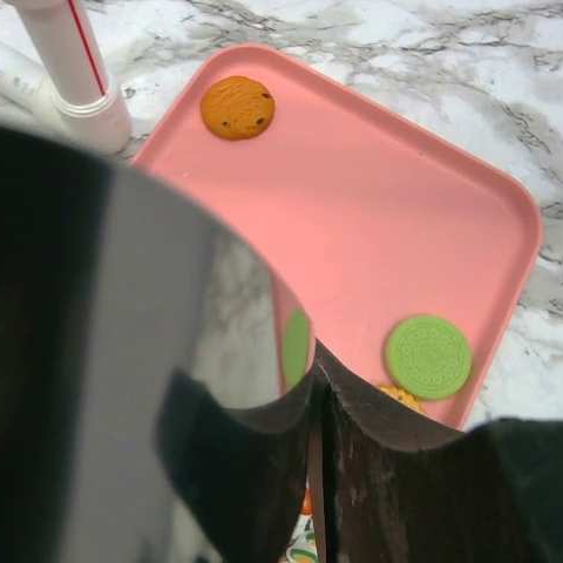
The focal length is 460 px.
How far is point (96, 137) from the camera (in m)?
0.24
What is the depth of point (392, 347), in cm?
24.2
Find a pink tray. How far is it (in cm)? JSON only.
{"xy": [385, 225], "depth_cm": 26.4}
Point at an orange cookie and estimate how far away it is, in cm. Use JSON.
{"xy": [237, 106], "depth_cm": 27.1}
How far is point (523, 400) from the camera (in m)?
0.25
